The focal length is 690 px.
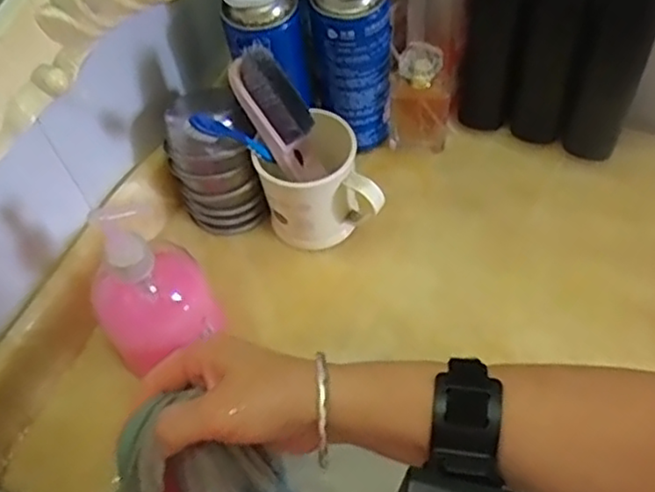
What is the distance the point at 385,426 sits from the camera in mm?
372

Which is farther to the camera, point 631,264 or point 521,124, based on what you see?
point 521,124

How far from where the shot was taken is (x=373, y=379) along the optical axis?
0.38m

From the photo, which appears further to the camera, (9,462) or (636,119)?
(636,119)

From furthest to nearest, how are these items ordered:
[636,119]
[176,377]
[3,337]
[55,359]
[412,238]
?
[636,119], [412,238], [55,359], [3,337], [176,377]

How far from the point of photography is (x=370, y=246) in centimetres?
60.3

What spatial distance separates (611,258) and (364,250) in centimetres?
20.7

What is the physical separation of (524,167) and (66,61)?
402 millimetres

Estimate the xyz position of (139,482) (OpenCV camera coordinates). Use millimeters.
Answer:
(-110, 138, 402)

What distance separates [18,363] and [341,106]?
0.33 metres

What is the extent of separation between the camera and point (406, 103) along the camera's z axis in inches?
24.99

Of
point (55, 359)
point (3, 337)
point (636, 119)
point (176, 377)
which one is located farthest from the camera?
point (636, 119)

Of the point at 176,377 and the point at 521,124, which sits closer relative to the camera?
the point at 176,377

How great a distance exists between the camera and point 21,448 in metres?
0.52

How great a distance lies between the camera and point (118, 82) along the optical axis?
0.53 m

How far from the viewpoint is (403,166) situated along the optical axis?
64.4 cm

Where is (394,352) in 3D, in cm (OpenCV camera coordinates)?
(5.2, 8.3, 53.8)

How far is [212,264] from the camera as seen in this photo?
0.60 m

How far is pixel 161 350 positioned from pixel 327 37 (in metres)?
0.28

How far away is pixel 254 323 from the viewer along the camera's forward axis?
0.57 meters

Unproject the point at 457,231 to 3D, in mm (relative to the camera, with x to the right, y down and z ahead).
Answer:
(113, -13, 603)

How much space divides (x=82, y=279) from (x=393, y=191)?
27.8 centimetres

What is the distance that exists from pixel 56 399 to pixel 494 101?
456mm
